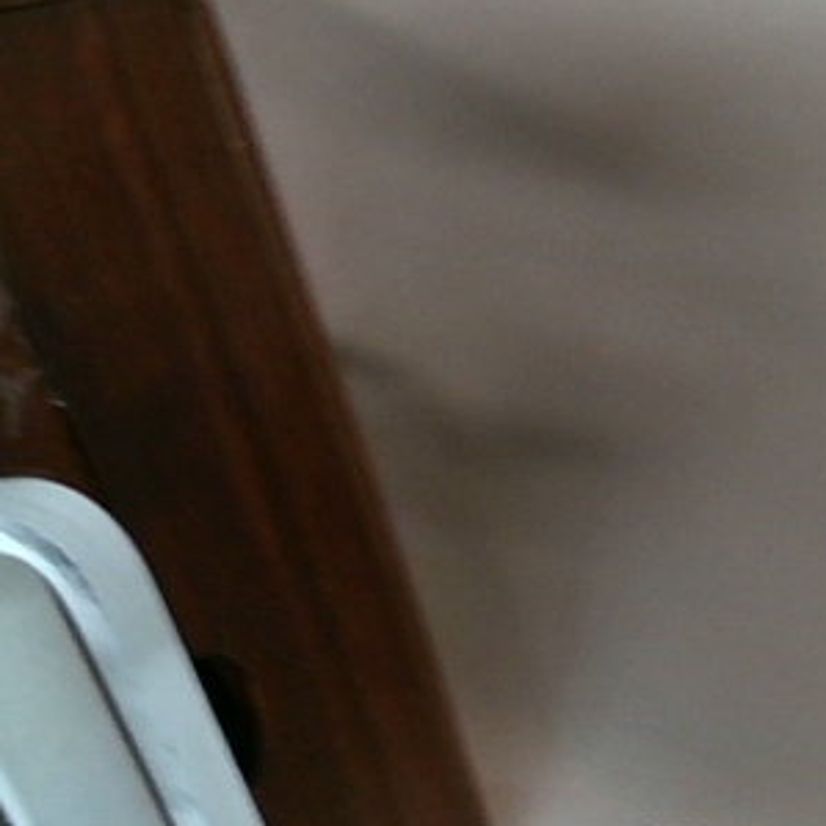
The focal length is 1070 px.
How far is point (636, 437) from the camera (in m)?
0.32
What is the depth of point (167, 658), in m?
0.19
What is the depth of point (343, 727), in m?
0.32
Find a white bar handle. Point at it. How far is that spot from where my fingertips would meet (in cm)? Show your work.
Where the fingertips would meet: at (326, 792), depth ≈ 16.3 cm
White bar handle: at (67, 656), depth ≈ 19.9 cm
Ahead = object depth − fingertip depth = 19.9 − 16.3 = 3.6 cm
Right of the fingertips ≈ -5.1 cm
Down from the fingertips ≈ -1.4 cm
Distance = √(ahead² + right² + down²) = √(3.6² + (-5.1)² + (-1.4)²) = 6.4 cm
